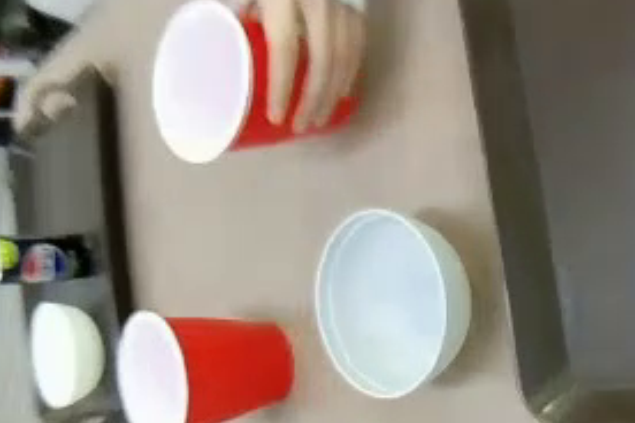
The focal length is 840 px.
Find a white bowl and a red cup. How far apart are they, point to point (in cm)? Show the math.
White bowl: at (392, 297), depth ≈ 55.0 cm
Red cup: at (194, 373), depth ≈ 54.7 cm
Offset across the image ≈ 14.4 cm
Depth offset = 55.0 - 54.7 = 0.3 cm
Straight-line distance = √(offset across the image² + depth offset²) = √(14.4² + 0.3²) = 14.4 cm
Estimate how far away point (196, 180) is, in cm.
71.1
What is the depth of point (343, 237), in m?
0.516
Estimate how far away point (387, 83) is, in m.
0.536
